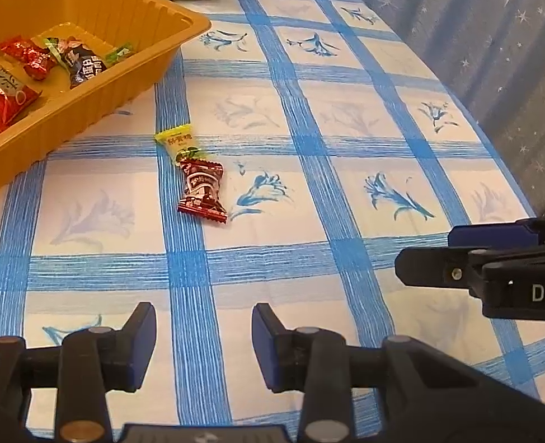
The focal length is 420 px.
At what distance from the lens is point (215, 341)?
0.781 feet

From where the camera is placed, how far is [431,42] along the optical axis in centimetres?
81.3

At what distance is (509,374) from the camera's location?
0.265 m

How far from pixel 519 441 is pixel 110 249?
0.251 metres

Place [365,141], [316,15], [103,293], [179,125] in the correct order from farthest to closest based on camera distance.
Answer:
1. [316,15]
2. [365,141]
3. [179,125]
4. [103,293]

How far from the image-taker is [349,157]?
363 millimetres

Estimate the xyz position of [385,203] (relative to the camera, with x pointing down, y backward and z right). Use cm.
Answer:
(-1.5, -33.9, 9.5)

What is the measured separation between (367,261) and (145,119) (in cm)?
21.4

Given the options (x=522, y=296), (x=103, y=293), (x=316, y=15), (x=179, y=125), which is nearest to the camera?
(x=522, y=296)

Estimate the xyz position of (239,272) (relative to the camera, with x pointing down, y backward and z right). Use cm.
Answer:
(3.3, -27.1, -2.1)

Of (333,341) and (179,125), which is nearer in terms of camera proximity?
(333,341)

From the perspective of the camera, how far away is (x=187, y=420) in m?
0.206

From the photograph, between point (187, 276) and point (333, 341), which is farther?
point (187, 276)

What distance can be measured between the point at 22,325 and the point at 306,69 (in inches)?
14.46

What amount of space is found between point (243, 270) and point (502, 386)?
21.2 cm

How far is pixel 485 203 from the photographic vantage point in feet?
1.219

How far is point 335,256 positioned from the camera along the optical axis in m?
0.296

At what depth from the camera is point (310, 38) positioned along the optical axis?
0.477 meters

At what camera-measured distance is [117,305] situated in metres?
0.236

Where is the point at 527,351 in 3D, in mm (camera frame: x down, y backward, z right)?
(103, -280, 210)

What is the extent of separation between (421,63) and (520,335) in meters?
0.373

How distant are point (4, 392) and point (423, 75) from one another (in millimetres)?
540

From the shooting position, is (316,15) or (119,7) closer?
(119,7)
